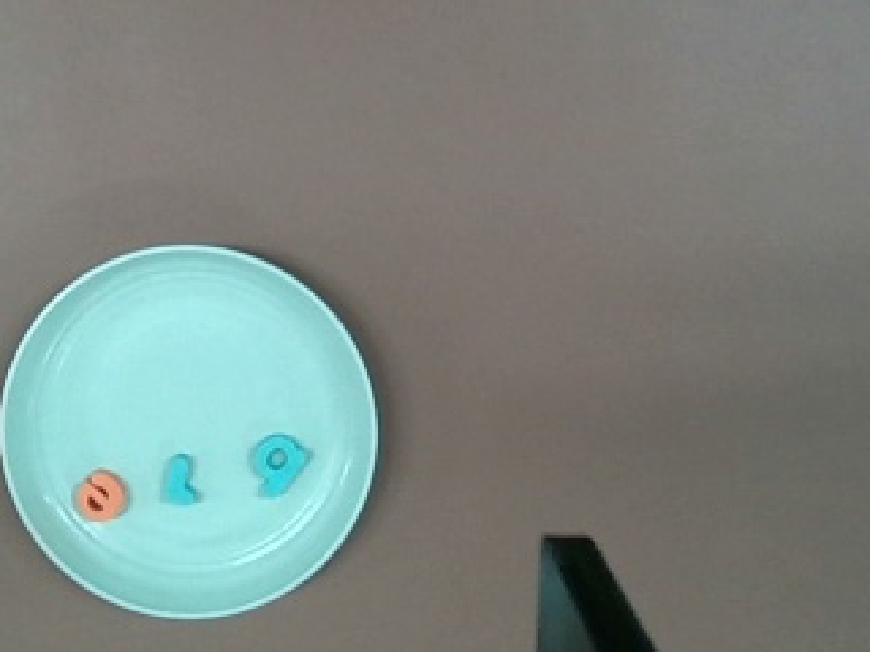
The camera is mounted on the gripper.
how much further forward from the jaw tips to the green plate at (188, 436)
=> 15.6 in.
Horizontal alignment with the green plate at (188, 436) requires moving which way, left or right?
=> Left.
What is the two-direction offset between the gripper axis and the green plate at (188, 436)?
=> Left by 2.0 in, down by 5.1 in.
